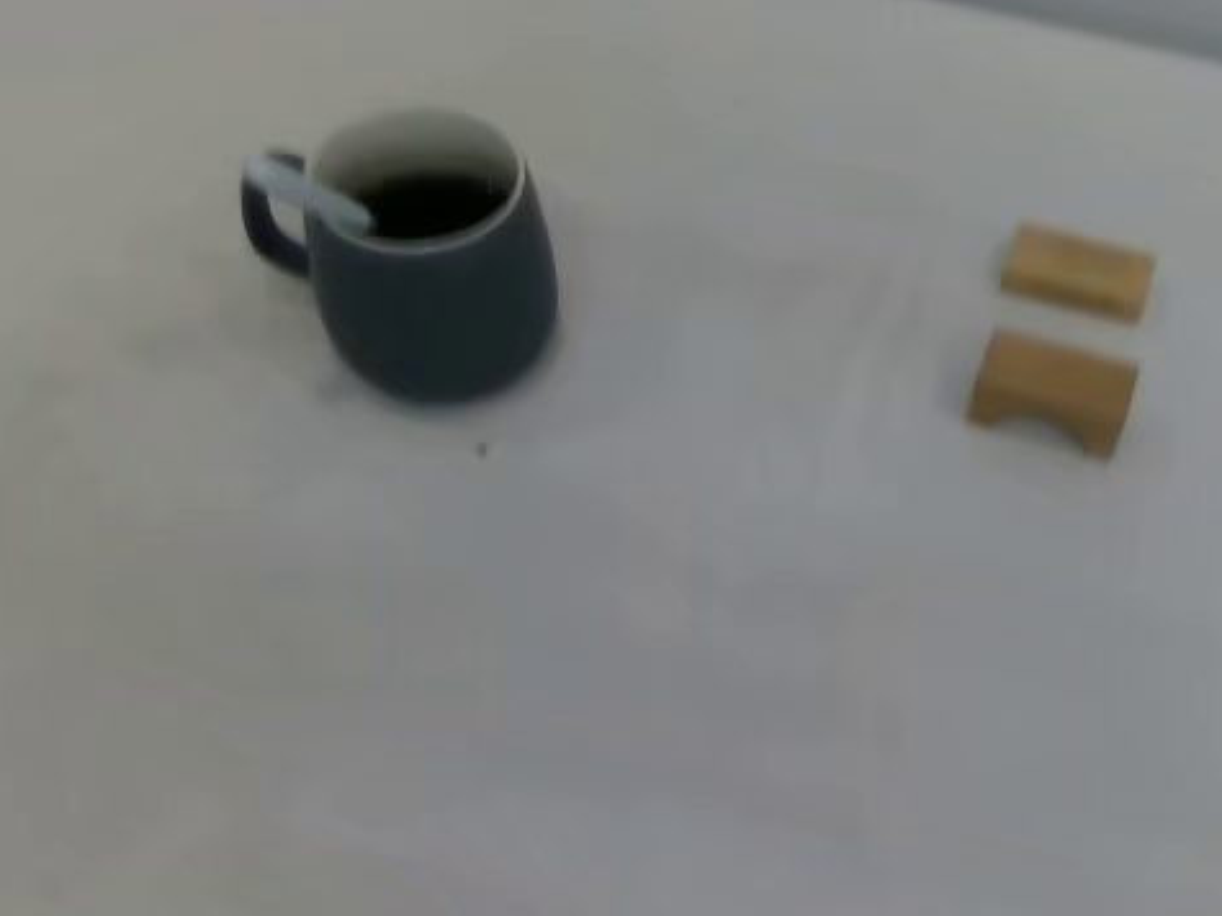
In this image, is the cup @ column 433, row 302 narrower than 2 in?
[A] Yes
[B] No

B

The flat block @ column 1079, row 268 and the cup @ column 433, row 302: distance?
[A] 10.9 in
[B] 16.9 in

A

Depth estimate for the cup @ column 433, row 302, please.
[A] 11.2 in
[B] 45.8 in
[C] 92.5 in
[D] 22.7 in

D

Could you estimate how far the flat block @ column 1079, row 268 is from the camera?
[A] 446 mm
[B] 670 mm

B

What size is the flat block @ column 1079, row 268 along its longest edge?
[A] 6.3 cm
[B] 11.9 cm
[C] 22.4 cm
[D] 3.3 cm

A

